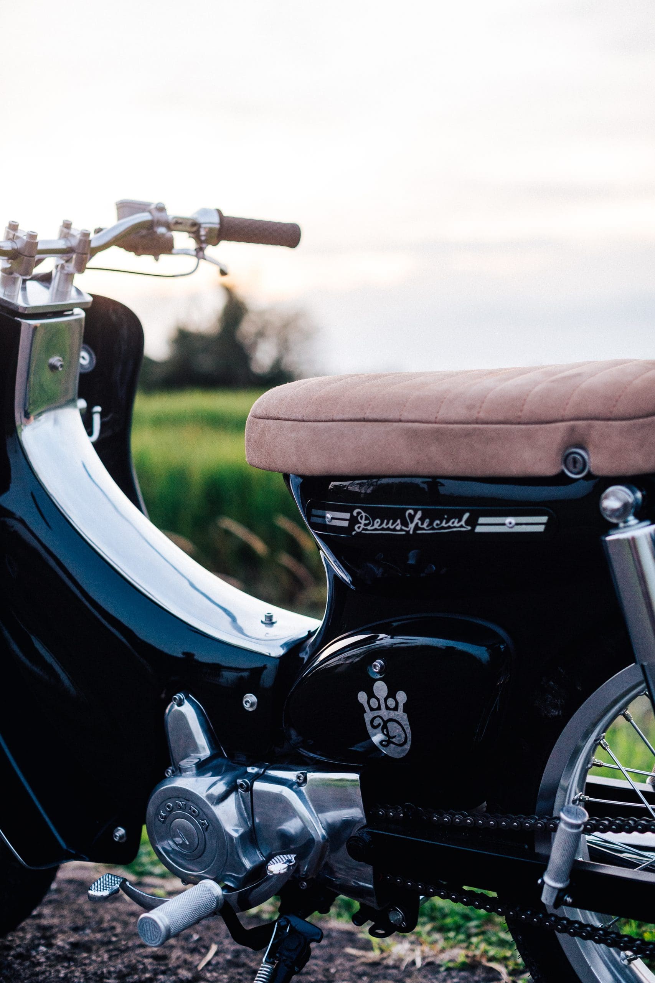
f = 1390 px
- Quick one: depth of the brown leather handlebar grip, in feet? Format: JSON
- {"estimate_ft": 7.5}
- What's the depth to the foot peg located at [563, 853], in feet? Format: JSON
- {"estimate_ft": 5.5}
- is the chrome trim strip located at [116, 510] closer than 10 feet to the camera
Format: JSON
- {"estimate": true}
